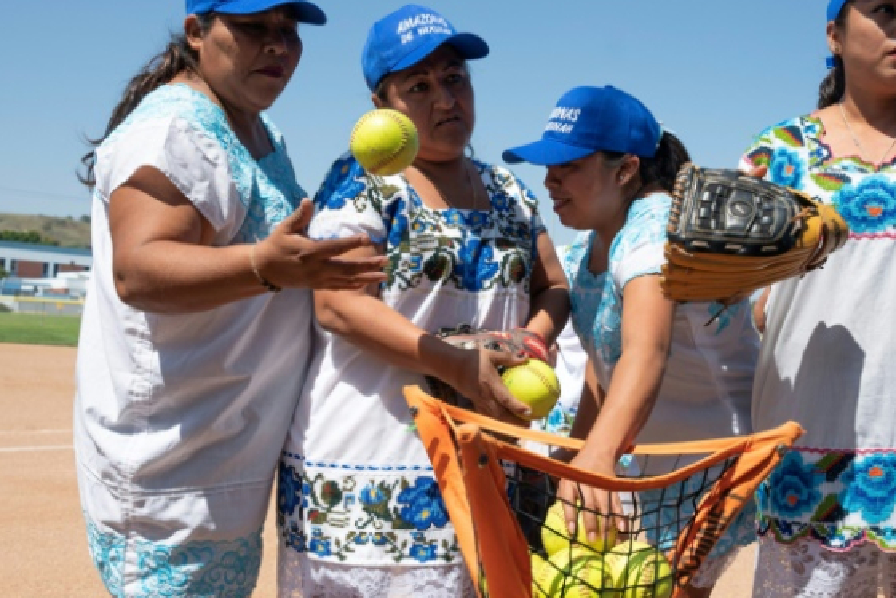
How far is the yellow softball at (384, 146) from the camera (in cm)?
278.9
